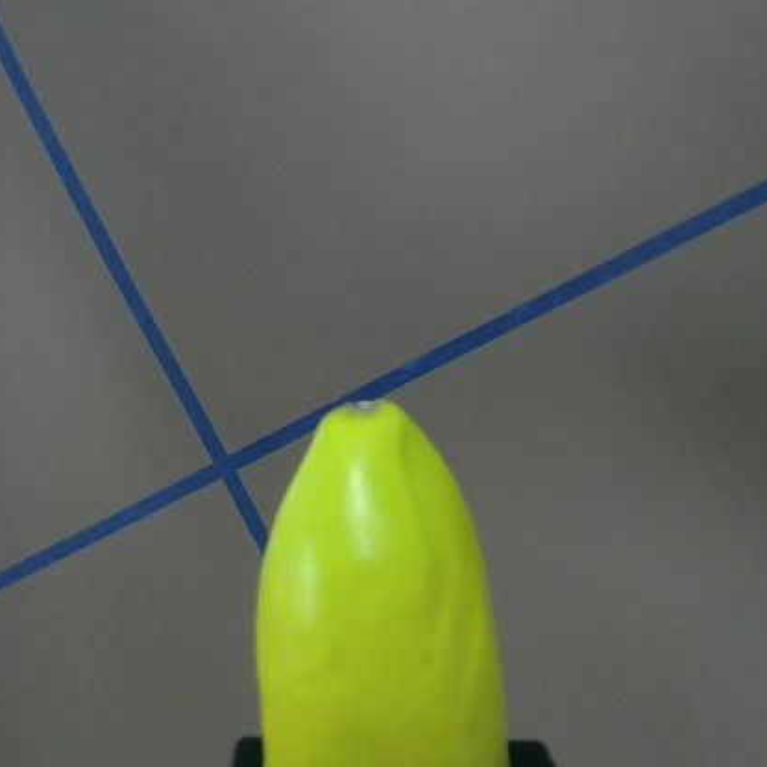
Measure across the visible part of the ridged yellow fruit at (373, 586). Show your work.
True span ~ 3.7 cm
Opposite edges: (259, 593), (486, 581)
Span in the image = sqrt((486 - 259)**2 + (593 - 581)**2) = 227 px
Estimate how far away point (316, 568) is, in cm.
13.3
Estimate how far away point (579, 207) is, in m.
0.44
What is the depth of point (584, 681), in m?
0.45
